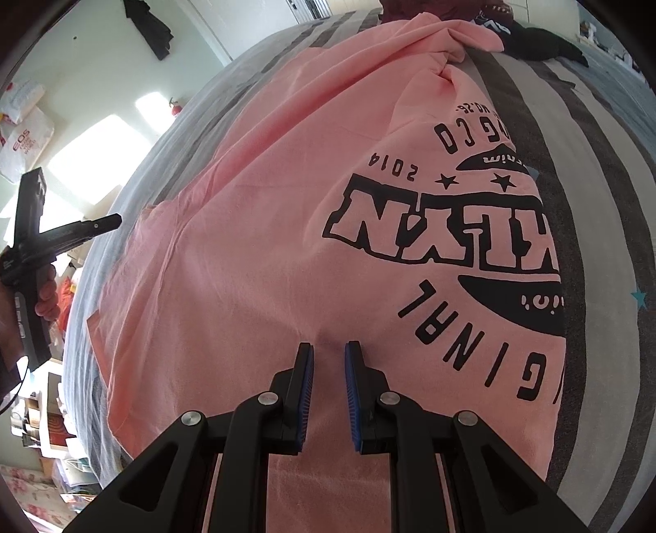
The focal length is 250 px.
How far is the point at (327, 360) to the pink T-shirt at pixel (262, 254)?

7.6 centimeters

how far away is the pink T-shirt at pixel (262, 254) from the camera in this shot

15.2 centimeters

farther from camera: the point at (196, 136) than the point at (327, 360)? Yes or no?

yes

Is the point at (256, 80) in front of the point at (385, 170), as seen from the camera? Yes or no?

no

